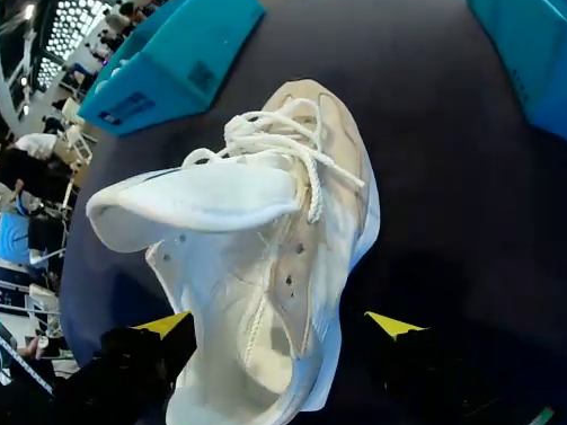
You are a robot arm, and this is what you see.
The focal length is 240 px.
Estimate depth: the point at (399, 49). Report lengths in centimetres. Leave out the unit. 21.5
The point at (369, 401) vs the point at (168, 104): is the first one nearer the camera? Write 1 for yes and 0 for no. 1
Say the depth of the point at (158, 45). Report lengths in centimetres. Leave out the unit. 21.2
What's the distance between the point at (158, 45) and the point at (247, 58), in centimetres? Leave out the unit. 15.4
Could you work out the distance between the point at (168, 104) and the point at (399, 49), in centimetres? Leave out the unit. 33.5
